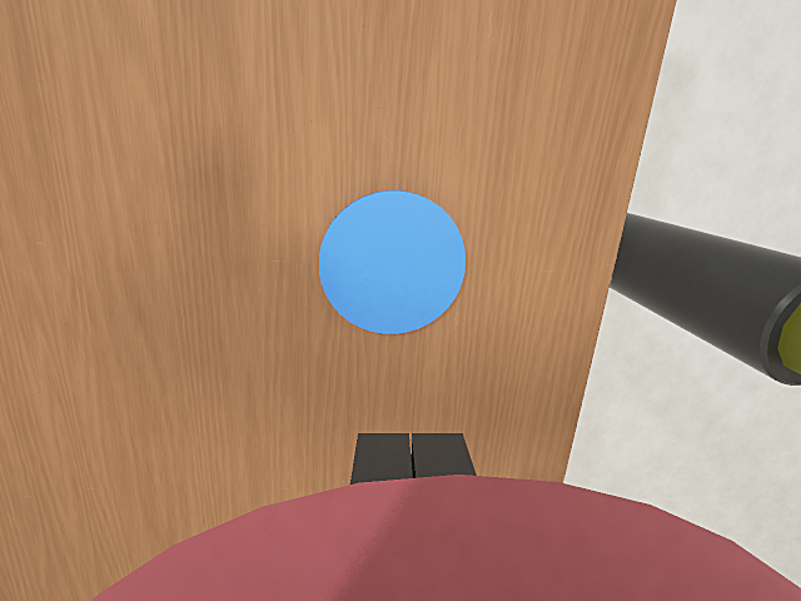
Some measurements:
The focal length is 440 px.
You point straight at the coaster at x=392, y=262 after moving 0.4 cm to the left and 3.0 cm up.
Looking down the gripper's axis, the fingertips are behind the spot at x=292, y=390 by 18.6 cm.
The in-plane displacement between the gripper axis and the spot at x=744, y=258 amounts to 27.3 cm to the right and 2.5 cm up.
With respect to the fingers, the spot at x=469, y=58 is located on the right.
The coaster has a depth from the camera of 27.5 cm.
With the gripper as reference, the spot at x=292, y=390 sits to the left.
